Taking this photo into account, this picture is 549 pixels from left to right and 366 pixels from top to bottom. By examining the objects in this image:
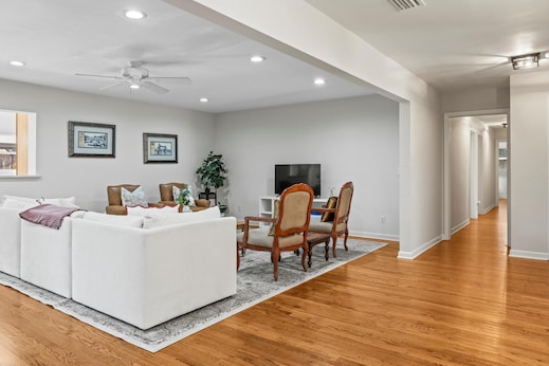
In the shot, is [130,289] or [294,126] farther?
[294,126]

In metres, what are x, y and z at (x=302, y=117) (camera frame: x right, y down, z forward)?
(0.54, -1.31, 7.70)

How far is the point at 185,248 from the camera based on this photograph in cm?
309

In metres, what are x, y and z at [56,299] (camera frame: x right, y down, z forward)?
(-1.98, 1.06, 3.41)

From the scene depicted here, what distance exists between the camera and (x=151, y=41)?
3776 mm

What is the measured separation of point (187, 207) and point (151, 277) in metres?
2.58

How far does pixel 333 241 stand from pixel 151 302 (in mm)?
3108

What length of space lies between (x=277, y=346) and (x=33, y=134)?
5.16 metres

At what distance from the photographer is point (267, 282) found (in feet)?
13.4

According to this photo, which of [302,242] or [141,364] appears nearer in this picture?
[141,364]

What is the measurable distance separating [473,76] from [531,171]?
1.51m

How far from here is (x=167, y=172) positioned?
309 inches

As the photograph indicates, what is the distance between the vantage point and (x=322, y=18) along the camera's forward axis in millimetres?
3131

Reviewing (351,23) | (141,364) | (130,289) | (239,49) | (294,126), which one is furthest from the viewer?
(294,126)

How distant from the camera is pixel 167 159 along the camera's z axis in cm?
786

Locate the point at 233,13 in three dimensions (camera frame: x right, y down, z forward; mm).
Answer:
(-245, -1000, 2204)

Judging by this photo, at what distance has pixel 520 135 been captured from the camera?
17.8 feet

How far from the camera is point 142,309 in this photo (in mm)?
2771

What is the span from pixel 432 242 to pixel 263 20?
4925mm

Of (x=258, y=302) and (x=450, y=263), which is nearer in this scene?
(x=258, y=302)

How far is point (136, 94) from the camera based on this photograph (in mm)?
6560

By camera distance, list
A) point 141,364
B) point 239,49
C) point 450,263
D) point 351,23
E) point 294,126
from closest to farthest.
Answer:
point 141,364
point 351,23
point 239,49
point 450,263
point 294,126

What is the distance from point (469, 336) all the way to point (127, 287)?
8.27ft
